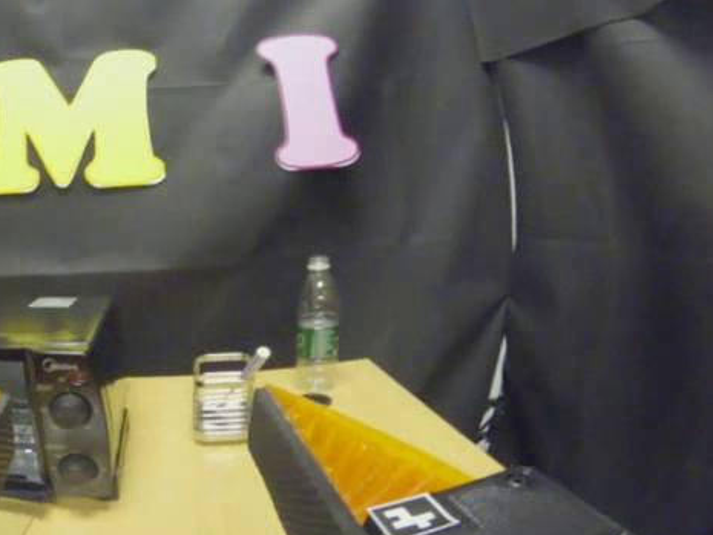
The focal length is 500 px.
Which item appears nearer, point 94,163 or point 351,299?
point 94,163

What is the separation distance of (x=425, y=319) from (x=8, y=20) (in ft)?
3.680

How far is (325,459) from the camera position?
0.397 ft

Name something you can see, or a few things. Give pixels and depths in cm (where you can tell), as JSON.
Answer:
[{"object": "wire holder", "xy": [221, 396]}, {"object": "oven", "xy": [72, 403], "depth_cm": 37.0}]

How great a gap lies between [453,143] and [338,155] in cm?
27.6

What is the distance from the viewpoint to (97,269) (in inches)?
31.29

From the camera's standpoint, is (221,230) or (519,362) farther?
(519,362)

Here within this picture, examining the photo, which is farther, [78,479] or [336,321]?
[336,321]

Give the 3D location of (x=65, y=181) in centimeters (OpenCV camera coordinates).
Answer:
(-51.7, -17.4, 75.6)

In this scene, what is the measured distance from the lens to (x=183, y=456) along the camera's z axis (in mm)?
549

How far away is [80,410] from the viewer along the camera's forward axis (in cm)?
37.4

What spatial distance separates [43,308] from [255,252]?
0.447 metres

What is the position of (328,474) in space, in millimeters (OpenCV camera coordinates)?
(-1, 56, 111)

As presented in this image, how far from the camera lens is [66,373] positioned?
36.4 cm

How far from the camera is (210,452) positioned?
56.5 centimetres

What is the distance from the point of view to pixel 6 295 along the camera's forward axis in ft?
2.383

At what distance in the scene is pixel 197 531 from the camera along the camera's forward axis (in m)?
0.402

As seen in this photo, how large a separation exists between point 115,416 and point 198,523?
0.161 m
